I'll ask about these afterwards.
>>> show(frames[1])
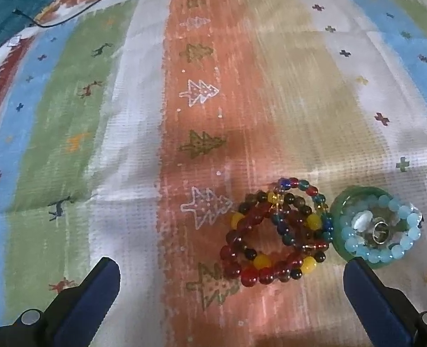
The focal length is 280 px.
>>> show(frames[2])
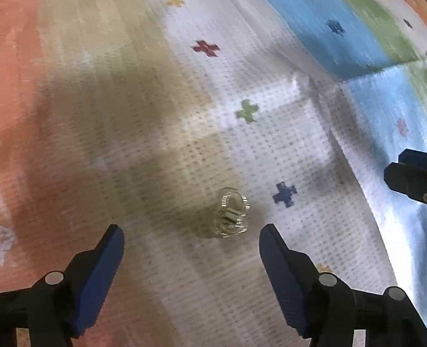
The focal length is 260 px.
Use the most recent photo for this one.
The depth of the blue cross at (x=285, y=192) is 0.149 m.
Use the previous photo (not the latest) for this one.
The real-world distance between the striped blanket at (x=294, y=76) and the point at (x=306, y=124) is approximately 0.068 m.
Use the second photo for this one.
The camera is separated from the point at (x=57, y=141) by 0.136 m.
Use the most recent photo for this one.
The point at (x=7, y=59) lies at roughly 0.144 m from the camera.
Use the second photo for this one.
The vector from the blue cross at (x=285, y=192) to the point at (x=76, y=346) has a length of 0.158 m.
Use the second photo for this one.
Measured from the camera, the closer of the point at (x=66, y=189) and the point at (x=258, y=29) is the point at (x=66, y=189).
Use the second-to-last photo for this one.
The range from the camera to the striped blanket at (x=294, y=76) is 0.290 m.
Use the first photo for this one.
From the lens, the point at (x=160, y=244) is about 0.218 m away.
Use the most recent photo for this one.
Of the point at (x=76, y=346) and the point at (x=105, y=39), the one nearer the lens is the point at (x=76, y=346).
